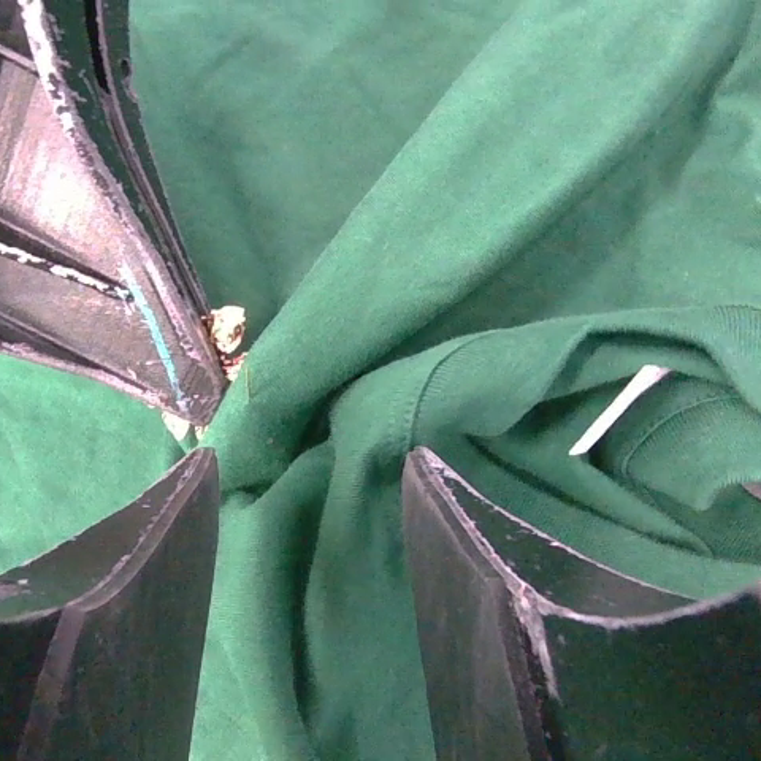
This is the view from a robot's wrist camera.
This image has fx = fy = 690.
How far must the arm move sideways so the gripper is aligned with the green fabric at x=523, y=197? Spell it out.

right: fifty-two millimetres

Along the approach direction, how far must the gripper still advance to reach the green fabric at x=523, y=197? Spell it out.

fifty-nine millimetres

